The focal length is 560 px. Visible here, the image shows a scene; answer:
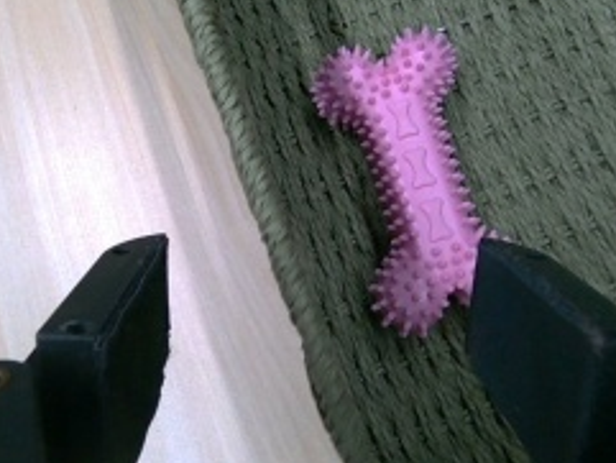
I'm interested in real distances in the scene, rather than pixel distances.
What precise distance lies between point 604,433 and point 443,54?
0.586ft

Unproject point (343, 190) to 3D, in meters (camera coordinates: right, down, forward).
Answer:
(0.015, -0.018, 0.243)

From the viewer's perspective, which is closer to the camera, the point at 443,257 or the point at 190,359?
the point at 443,257

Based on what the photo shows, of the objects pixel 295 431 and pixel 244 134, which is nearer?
pixel 244 134

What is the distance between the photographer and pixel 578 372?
0.238 ft

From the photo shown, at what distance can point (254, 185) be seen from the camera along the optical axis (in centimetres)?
12.4

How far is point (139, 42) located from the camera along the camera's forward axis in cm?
26.6

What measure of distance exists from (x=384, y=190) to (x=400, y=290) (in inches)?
1.58

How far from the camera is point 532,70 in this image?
24.8cm

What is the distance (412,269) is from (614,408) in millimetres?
134

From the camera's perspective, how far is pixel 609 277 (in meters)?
0.229

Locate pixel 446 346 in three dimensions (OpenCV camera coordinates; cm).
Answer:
(5.5, 4.6, 22.8)

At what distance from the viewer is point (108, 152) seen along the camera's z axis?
0.257m

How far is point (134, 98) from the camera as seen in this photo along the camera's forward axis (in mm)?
261

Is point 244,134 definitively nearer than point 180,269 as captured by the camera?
Yes

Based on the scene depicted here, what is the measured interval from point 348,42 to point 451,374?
15.1cm

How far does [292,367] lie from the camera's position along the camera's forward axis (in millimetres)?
233

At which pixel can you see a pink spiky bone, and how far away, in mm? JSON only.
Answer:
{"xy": [415, 182], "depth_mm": 210}
